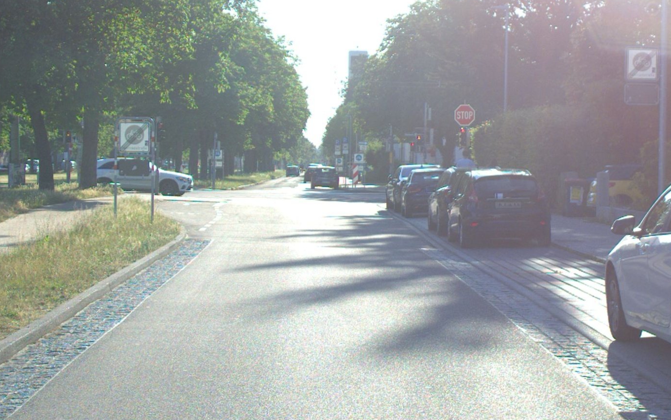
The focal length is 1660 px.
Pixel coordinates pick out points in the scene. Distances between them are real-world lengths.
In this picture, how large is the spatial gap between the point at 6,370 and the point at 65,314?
3.35 metres

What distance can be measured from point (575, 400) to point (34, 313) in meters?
6.13

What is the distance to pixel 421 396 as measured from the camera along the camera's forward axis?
10.7 meters

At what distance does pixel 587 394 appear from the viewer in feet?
36.5

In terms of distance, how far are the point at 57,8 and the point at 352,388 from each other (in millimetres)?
28421

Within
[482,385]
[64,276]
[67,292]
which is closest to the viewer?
[482,385]

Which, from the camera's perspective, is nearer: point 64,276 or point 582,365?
point 582,365

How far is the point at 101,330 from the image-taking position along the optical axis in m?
14.6

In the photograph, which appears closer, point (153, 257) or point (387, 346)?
point (387, 346)

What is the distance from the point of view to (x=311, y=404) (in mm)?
10337

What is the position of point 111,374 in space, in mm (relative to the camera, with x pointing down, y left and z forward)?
(1128, 1544, 11515)

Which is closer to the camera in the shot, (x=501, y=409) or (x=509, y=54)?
(x=501, y=409)

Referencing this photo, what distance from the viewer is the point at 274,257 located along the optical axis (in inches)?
986

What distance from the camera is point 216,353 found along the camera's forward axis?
1289 cm

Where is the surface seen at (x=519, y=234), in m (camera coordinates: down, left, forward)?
(0.46, -3.44, 31.18)

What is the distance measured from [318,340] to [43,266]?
21.6 ft

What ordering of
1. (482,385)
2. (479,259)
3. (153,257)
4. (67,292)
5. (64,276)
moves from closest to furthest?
(482,385) → (67,292) → (64,276) → (153,257) → (479,259)

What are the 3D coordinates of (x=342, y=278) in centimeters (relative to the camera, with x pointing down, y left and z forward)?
(86, -9, 2113)

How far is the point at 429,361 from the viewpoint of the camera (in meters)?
12.5

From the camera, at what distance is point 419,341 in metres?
13.9

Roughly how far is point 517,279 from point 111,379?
11111 mm

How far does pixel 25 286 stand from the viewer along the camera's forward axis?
17554 mm

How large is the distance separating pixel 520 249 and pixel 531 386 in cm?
1802
